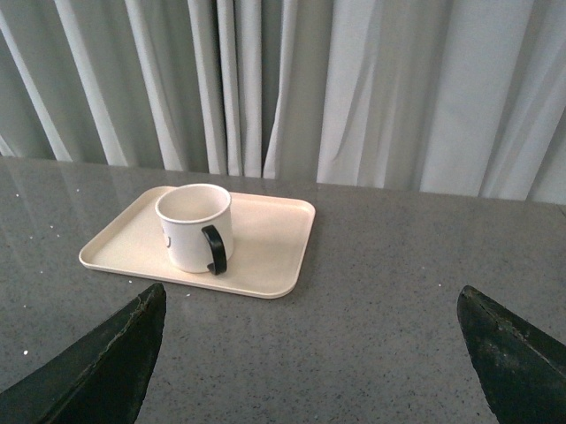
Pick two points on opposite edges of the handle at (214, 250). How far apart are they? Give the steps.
Actual size ≈ 6.1 cm
Opposite edges: (211, 225), (218, 274)
Apparent size = √((218 − 211)² + (274 − 225)²) = 49 px
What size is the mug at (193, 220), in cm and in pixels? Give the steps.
Actual size ≈ 12.1 cm
Opposite edges: (192, 185), (196, 272)
Apparent size = √((196 − 192)² + (272 − 185)²) = 87 px
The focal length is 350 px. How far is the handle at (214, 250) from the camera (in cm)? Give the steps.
Distance = focal length × actual size ÷ apparent size = 350 × 6.1 ÷ 49 = 43.6 cm
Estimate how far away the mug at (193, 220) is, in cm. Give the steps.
Distance = focal length × actual size ÷ apparent size = 350 × 12.1 ÷ 87 = 48.7 cm
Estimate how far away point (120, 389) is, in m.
0.076
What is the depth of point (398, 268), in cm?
47.0
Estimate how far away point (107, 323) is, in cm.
7.9
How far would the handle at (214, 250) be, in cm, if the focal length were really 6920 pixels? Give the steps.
Distance = focal length × actual size ÷ apparent size = 6920 × 6.1 ÷ 49 = 861.5 cm
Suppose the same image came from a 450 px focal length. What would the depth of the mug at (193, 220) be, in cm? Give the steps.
Distance = focal length × actual size ÷ apparent size = 450 × 12.1 ÷ 87 = 62.6 cm
